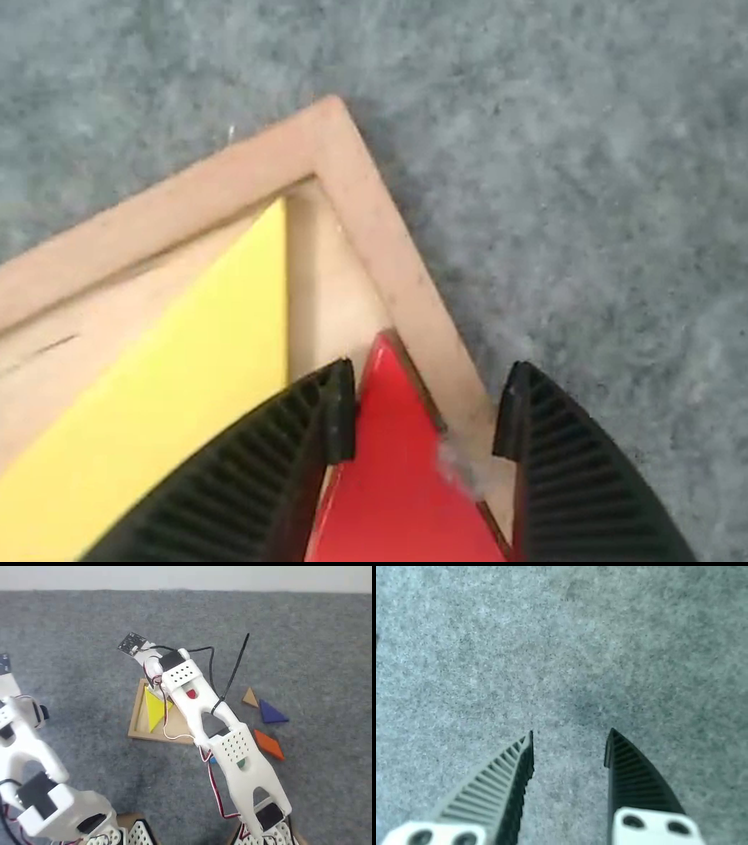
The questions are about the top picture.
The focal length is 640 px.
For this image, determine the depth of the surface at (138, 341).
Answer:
12.2 cm.
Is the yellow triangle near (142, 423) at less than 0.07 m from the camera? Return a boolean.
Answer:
False
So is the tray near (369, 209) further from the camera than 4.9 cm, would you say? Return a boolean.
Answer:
True
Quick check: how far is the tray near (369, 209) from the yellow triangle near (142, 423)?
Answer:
5.9 cm.
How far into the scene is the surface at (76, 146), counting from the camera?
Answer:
11.6 cm.
